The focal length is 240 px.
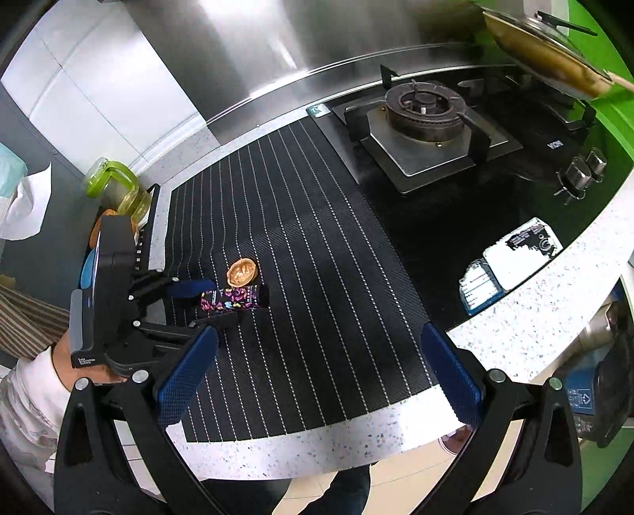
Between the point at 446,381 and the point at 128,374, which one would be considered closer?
the point at 446,381

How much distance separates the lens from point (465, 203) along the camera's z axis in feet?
0.735

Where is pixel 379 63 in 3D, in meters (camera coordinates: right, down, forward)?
(0.121, -0.378, 0.352)

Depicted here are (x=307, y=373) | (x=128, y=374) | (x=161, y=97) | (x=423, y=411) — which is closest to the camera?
(x=128, y=374)

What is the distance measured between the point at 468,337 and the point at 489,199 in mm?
153

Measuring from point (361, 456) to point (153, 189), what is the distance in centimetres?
57.5

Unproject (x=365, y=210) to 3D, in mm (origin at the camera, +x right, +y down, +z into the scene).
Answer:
(54, -51, 261)

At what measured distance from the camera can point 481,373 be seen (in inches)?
2.50

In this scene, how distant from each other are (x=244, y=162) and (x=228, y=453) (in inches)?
16.25

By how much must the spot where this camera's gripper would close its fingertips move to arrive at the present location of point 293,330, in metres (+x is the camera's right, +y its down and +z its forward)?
(-0.024, 0.035, 0.099)

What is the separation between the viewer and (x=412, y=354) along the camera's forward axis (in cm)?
18.8

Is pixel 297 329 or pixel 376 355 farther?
pixel 297 329

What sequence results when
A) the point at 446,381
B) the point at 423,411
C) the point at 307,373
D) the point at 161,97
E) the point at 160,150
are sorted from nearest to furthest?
the point at 446,381
the point at 423,411
the point at 307,373
the point at 161,97
the point at 160,150

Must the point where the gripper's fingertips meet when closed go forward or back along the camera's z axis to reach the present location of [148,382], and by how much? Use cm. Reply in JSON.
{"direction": "back", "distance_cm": 7.0}

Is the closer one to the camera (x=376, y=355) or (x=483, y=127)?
(x=376, y=355)

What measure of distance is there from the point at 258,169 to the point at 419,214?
0.242 metres

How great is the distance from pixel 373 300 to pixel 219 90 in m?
0.420

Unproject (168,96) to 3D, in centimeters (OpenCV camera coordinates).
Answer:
(-26.3, -28.3, 30.0)

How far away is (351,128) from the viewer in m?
0.278

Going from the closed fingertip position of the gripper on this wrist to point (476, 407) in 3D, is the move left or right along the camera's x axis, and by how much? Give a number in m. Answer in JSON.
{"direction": "right", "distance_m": 0.049}

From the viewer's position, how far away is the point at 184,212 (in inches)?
14.24

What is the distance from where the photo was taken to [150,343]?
154mm

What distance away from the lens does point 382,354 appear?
0.644 ft

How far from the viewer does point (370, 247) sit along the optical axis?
0.242 metres

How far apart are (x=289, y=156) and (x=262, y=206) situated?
0.095 metres

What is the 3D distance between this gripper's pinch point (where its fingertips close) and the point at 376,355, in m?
0.099

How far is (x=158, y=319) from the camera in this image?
0.284m
